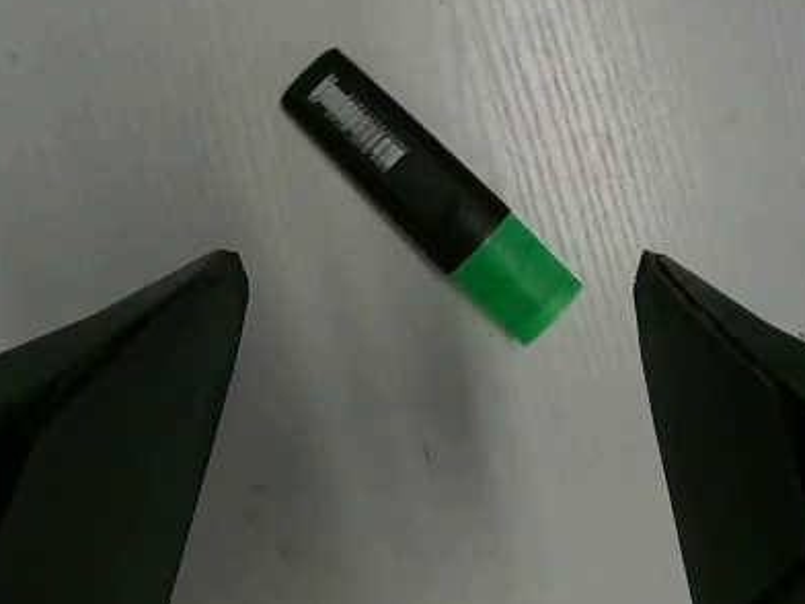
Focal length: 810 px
Operator: To grab the green cap near (510, 276), do I steer left or right? Tell me briefly.
Robot: Right.
Operator: Fingertips to the green-capped black highlighter near (465, 229), what's the distance, in meters? No need to be exact. Tell me briefly.
Robot: Distance is 0.09 m.
Operator: I need the approach-axis distance from the fingertips to the green cap near (510, 276). I need it in meters. No need to be exact. Tell me briefly.
Robot: The green cap near (510, 276): 0.05 m.
